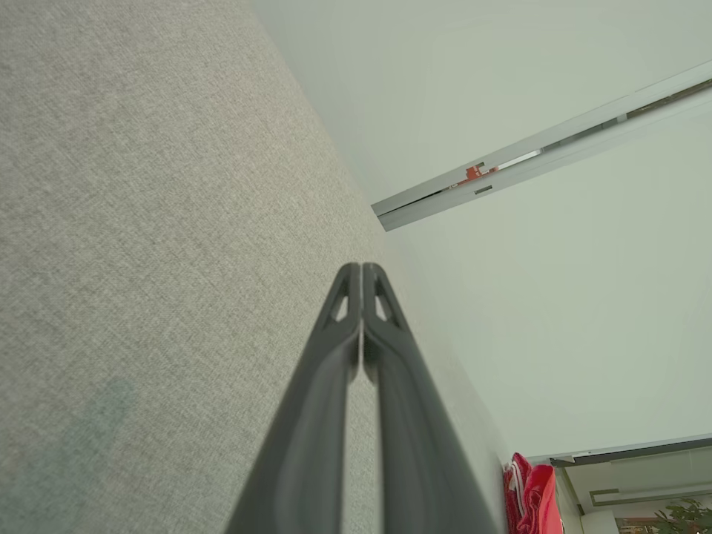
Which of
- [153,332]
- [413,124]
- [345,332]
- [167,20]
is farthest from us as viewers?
[413,124]

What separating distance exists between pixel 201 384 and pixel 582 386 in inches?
43.04

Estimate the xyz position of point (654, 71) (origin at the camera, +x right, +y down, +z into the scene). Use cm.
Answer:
(48.1, -31.4, 55.1)

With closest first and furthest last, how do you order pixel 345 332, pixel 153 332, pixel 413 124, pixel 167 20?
pixel 345 332
pixel 153 332
pixel 167 20
pixel 413 124

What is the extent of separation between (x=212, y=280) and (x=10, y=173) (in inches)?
3.68

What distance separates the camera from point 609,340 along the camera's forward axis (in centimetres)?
87.2

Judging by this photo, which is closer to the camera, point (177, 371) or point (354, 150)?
point (177, 371)

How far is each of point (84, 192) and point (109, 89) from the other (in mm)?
61

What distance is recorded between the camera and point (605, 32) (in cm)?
53.4

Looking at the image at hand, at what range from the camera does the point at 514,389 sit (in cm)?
102.5

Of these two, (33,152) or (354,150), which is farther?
(354,150)

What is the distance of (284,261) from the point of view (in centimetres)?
24.4

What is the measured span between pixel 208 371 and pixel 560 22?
2.256 ft

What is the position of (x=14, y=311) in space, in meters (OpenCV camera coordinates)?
(-0.118, 0.015, 0.118)

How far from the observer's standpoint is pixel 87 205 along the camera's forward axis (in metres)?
0.15

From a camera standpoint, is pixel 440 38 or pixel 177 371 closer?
pixel 177 371

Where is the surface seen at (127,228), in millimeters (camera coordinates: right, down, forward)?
(-103, -18, 159)

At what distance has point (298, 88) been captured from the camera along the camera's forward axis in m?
0.35

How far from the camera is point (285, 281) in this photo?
0.24 meters

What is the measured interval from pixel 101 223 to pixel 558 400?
3.879 ft

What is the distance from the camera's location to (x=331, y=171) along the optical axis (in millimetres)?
360

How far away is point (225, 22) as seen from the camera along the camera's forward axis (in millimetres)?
276

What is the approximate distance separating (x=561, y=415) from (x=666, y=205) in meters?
0.68
